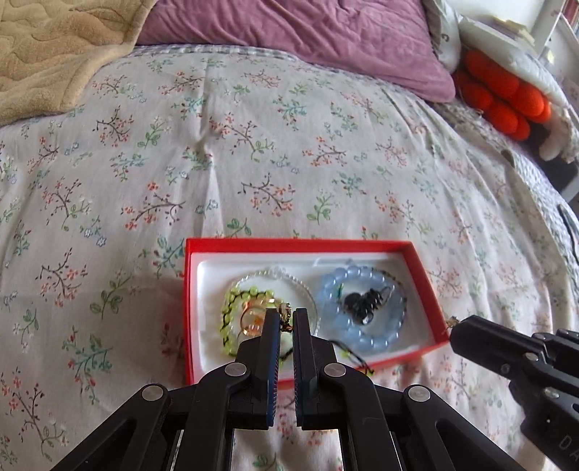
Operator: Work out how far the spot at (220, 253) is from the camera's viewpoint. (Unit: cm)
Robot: 17.4 cm
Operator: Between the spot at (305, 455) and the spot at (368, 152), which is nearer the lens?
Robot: the spot at (305, 455)
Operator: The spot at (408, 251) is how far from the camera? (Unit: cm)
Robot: 21.3 cm
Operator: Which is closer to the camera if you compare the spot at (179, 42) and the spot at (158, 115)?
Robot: the spot at (158, 115)
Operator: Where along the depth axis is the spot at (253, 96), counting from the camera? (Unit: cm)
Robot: 30.9 cm
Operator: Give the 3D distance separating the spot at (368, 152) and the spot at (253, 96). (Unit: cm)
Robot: 17.5 cm
